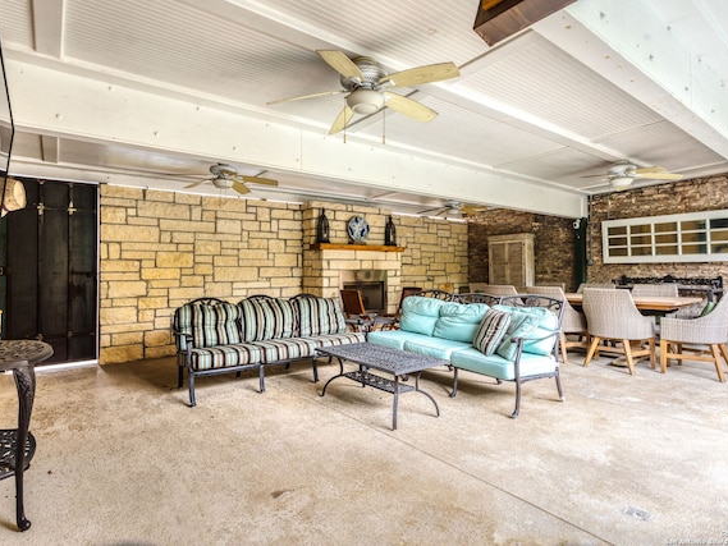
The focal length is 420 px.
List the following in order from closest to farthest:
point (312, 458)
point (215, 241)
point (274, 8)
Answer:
point (274, 8)
point (312, 458)
point (215, 241)

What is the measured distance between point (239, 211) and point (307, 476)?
494cm

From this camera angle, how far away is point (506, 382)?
4.18 metres

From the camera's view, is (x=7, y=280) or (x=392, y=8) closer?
(x=392, y=8)

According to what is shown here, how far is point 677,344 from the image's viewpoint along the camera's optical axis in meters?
5.16

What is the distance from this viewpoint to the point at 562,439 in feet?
9.23

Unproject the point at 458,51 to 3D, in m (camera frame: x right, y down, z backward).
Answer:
(0.60, -1.41, -2.66)

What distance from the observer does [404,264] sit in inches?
335

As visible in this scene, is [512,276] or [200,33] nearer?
[200,33]

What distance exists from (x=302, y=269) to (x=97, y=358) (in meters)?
3.21

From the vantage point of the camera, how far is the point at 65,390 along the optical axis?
411 cm

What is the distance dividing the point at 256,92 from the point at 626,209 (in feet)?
20.9

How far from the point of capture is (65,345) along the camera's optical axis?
209 inches

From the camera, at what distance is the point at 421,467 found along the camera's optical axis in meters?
2.42

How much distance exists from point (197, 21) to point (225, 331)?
2830mm

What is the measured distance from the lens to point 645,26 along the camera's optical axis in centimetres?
235

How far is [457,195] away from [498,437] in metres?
3.48

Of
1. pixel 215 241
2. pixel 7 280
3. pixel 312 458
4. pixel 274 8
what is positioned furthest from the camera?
pixel 215 241

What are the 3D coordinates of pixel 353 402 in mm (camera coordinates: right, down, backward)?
(-89, 1126, -3633)

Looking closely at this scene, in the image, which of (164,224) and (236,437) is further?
(164,224)

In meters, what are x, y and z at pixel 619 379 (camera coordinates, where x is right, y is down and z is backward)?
(2.66, 1.11, -4.34)

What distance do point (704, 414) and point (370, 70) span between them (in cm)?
360

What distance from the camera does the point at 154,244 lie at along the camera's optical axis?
227 inches
